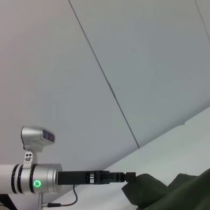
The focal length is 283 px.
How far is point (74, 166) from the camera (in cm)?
84.6
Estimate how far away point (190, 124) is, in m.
0.885
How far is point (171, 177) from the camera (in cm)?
62.5
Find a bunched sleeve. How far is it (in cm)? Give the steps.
Position in the image: (146, 188)
Endpoints: (130, 201), (158, 180)
Size in pixels = √((158 − 130)² + (201 − 180)²) = 35 px
Real size ≈ 7.6 cm
Distance = focal length × real size ÷ size in pixels = 283 × 7.6 ÷ 35 = 61.5 cm
